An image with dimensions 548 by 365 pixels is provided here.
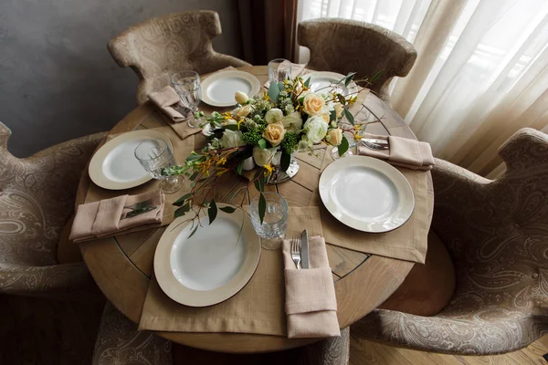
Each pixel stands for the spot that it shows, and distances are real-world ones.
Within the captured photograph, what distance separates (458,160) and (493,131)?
287 millimetres

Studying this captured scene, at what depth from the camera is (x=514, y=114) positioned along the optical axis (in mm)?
1454

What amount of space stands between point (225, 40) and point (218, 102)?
139cm

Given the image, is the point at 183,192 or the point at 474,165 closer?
the point at 183,192

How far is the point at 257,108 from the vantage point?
2.68 ft

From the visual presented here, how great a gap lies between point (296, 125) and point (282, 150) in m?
0.08

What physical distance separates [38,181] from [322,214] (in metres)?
1.22

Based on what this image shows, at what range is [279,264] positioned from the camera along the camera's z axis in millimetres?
797

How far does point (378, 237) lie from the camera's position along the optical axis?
848 mm

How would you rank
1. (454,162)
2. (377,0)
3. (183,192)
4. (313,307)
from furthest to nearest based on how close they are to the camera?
(454,162) > (377,0) > (183,192) > (313,307)

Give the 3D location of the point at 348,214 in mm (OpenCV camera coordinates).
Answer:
(226, 99, 883)

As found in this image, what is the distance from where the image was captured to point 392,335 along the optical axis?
2.71 feet

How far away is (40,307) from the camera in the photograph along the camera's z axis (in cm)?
157

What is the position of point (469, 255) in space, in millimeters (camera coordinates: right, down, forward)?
(770, 285, 1141)

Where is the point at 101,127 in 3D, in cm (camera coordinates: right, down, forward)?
(-128, -41, 216)

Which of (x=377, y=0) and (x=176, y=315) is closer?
(x=176, y=315)

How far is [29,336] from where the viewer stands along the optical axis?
1477 millimetres

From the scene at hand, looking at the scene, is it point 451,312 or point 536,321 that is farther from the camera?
point 451,312

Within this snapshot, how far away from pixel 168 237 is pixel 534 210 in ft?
3.85

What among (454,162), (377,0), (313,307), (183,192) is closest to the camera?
(313,307)

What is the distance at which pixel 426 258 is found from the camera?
3.87 feet

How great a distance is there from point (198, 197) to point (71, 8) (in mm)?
1514

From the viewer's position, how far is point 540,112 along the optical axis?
136cm
